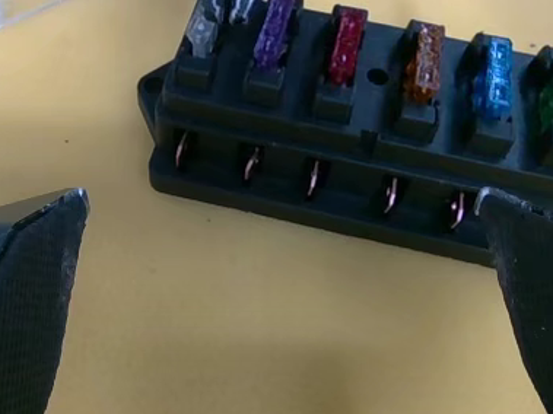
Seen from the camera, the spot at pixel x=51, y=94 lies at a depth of 14.9 centimeters.
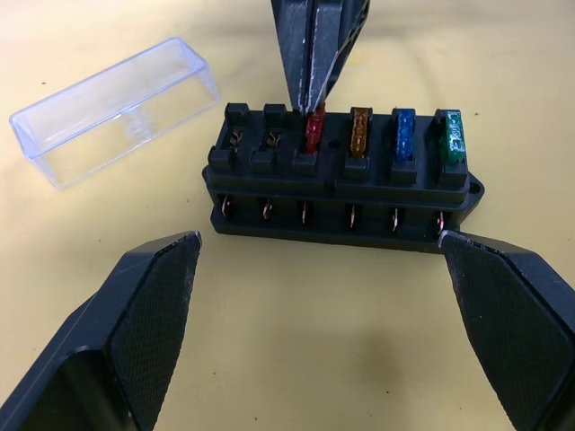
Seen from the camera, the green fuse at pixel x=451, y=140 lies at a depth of 11.8 centimeters.
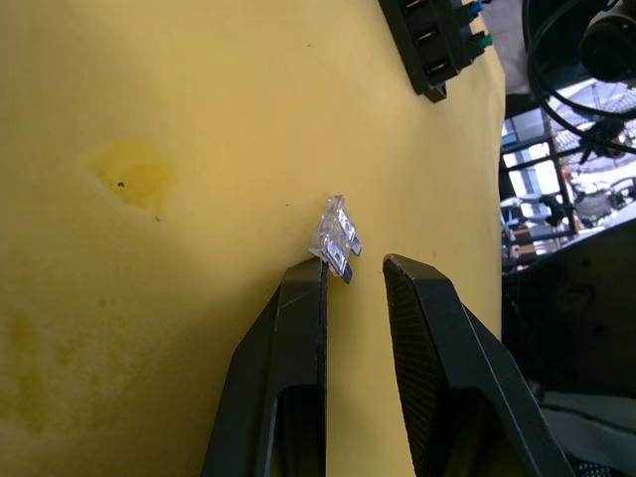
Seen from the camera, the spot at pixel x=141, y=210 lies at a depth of 7.2 centimeters.
